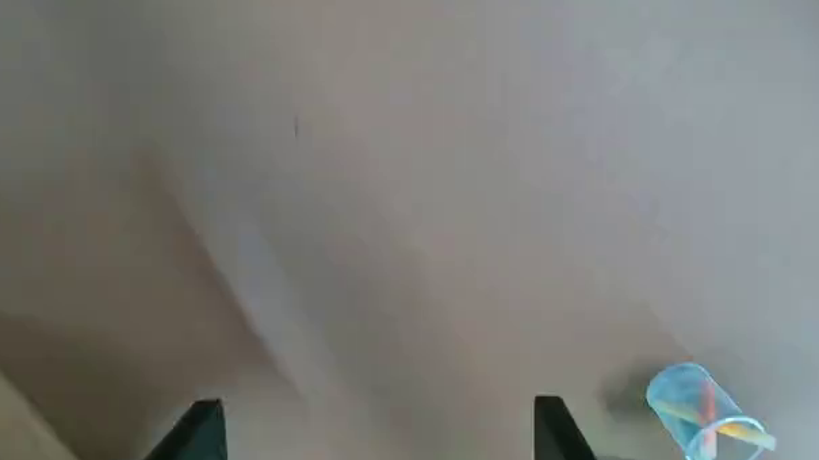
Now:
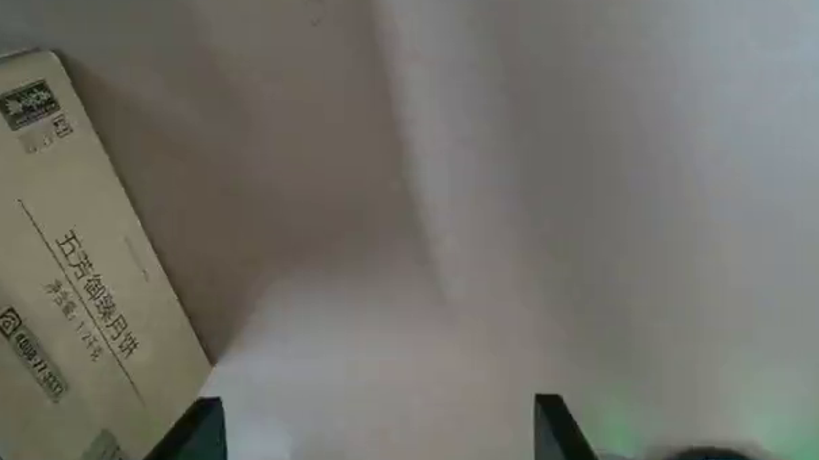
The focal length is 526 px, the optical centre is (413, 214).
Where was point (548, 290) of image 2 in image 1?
[363, 390]
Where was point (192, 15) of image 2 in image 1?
[51, 258]
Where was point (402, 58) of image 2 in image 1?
[211, 260]
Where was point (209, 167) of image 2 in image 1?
[82, 357]
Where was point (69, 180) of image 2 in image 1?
out of view
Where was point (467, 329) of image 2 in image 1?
[314, 432]
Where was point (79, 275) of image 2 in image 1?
out of view
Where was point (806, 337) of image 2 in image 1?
[546, 381]
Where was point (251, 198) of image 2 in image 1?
[121, 373]
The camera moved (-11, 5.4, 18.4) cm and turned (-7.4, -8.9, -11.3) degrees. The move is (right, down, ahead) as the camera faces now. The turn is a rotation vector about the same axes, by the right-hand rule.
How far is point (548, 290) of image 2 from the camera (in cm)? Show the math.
Same point in image 1: (363, 390)
Lens distortion: small
With the camera's turn undone = (363, 390) rotated by (7.4, 8.9, 11.3) degrees = (419, 312)
Parallax in x = 419 − 548 = -129 px
Pixels from centre = 419 − 413 = 6 px
Depth = (focal length × move right − pixels from centre × move ahead) ÷ parallax = (526 × (-11) − 6 × 18.4) ÷ (-129) = (-5786 − 110.4) ÷ (-129) = -5896.4 ÷ (-129) = 45.7 cm
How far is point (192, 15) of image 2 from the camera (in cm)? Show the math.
Same point in image 1: (51, 258)
Lens distortion: small
With the camera's turn undone = (51, 258) rotated by (7.4, 8.9, 11.3) degrees = (164, 131)
Parallax in y = 131 − 15 = 116 px
Pixels from centre = 131 − 214 = -83 px
Depth = (focal length × move down − pixels from centre × move ahead) ÷ parallax = (526 × 5.4 − (-83) × 18.4) ÷ 116 = (2840.4 − (-1527.2)) ÷ 116 = 4367.6 ÷ 116 = 37.7 cm
